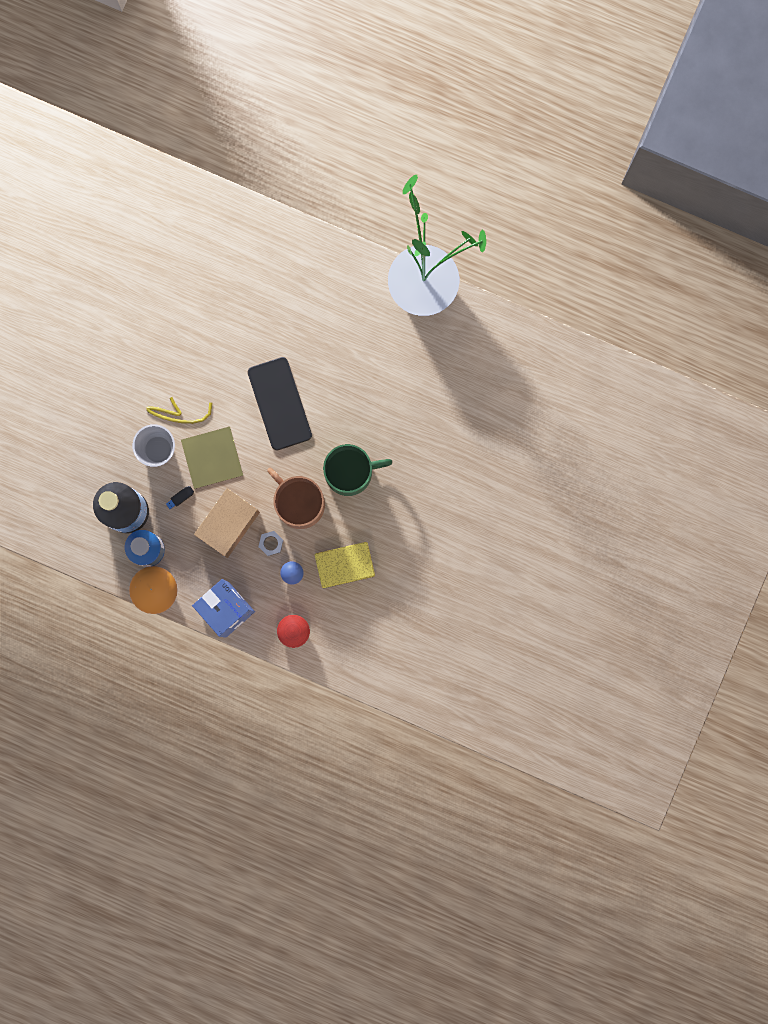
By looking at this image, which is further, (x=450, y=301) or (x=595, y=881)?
(x=595, y=881)

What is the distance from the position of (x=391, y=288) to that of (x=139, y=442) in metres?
0.506

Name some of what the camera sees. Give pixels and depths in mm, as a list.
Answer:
- tile [212, 457]: 4334 mm
- sponge [344, 565]: 4294 mm

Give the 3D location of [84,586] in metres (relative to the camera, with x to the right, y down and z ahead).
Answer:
(-0.631, 0.157, 5.270)

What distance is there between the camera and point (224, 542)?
167.12 inches

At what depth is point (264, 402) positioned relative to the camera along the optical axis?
170.65 inches

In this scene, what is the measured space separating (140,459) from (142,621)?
1.068 metres

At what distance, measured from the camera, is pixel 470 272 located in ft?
17.419

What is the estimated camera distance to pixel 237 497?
424.9 centimetres

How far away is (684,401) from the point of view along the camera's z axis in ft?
14.248

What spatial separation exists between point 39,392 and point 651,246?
155.8 cm

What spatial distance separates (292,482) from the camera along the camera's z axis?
170.15 inches

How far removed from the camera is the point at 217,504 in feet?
13.939

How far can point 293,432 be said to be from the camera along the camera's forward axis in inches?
170.53

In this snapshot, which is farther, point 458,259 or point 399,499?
point 458,259

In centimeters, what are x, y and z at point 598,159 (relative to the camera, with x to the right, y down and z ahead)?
(45.7, -75.0, 532.4)

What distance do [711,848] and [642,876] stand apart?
0.156 m
